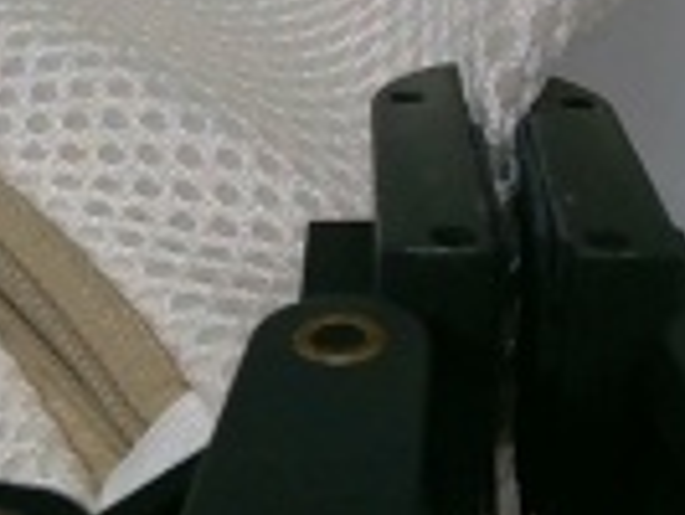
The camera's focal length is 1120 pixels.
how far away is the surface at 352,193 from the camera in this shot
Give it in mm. 120 mm
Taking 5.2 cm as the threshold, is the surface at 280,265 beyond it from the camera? yes
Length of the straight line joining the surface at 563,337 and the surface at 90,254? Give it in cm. 6 cm
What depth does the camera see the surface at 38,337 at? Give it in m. 0.12 m
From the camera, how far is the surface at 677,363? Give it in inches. 3 in
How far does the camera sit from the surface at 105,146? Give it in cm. 12 cm
